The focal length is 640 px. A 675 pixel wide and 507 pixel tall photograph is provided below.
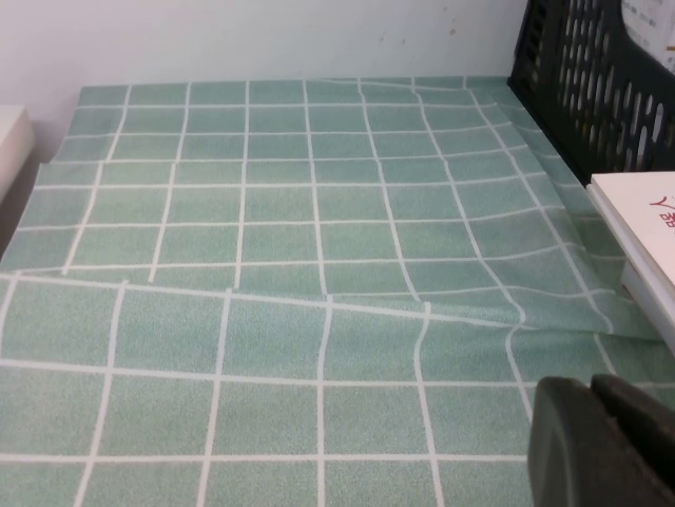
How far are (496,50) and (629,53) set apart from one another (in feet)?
0.604

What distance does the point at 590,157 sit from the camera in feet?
1.490

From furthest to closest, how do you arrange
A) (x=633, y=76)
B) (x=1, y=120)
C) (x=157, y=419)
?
(x=1, y=120)
(x=633, y=76)
(x=157, y=419)

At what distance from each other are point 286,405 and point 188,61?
0.357 m

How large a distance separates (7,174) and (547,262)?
394mm

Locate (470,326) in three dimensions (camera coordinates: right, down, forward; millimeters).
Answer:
(65, 33, 317)

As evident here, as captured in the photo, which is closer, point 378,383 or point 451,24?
point 378,383

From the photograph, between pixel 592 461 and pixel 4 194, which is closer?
pixel 592 461

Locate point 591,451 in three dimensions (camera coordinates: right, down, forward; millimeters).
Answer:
(34, 26, 87)

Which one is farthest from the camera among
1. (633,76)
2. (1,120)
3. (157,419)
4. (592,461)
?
(1,120)

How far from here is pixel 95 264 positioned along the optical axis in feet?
1.223

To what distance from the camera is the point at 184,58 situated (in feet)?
1.777

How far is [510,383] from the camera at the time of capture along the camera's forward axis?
0.308m

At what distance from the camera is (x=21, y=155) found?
1.686 ft

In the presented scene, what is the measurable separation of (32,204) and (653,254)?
1.187 ft

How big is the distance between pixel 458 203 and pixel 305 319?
0.169 metres

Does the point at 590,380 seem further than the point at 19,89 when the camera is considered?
No

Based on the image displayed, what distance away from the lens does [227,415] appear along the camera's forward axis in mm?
288

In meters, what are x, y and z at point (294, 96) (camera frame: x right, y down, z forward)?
(-0.038, -0.138, 0.544)

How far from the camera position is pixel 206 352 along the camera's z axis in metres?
0.302

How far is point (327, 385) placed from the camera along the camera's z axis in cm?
30.2

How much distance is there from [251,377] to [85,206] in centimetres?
19.1

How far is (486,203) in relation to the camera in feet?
1.409
